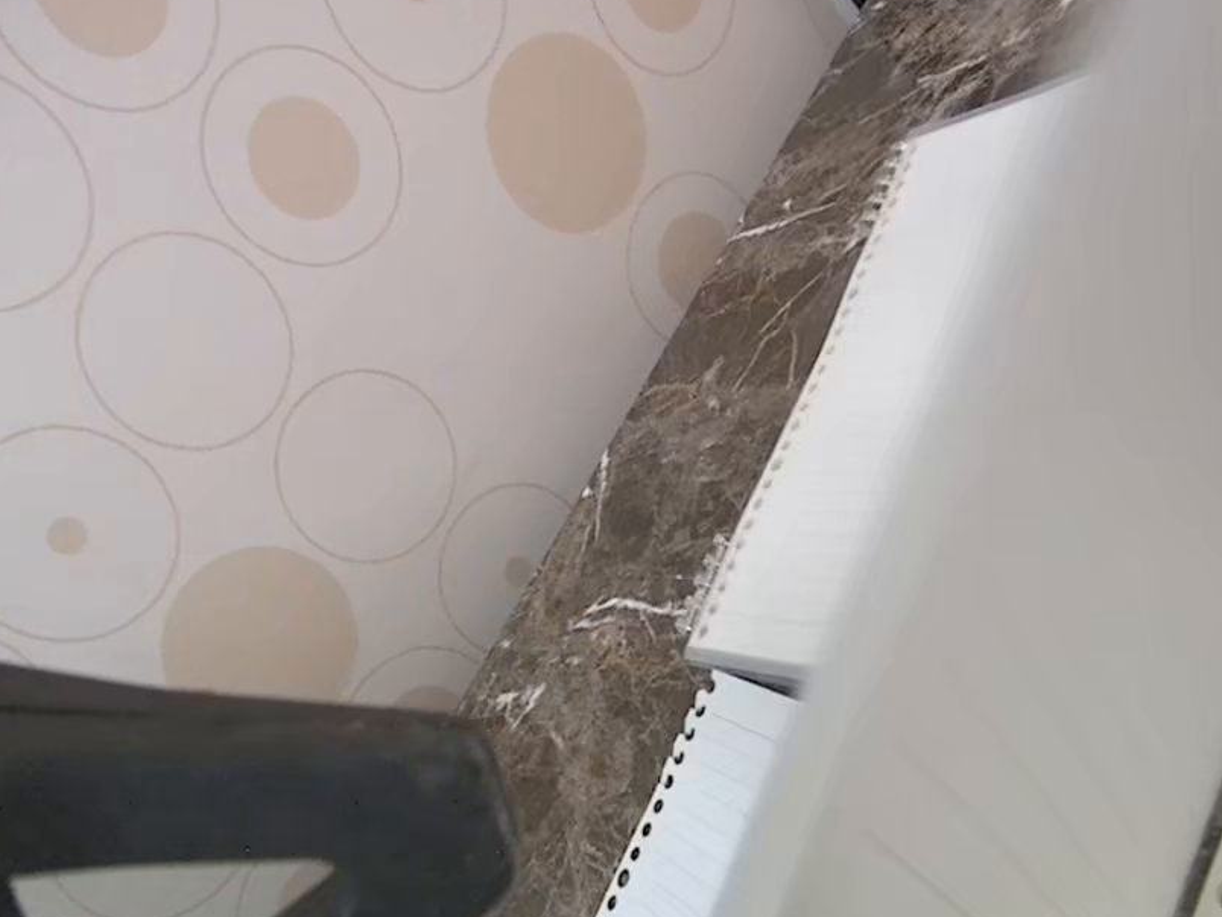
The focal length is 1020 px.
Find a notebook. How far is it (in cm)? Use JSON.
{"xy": [961, 169], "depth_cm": 43.9}
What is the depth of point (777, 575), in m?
0.401
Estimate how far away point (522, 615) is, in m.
0.566
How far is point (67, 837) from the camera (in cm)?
8.5
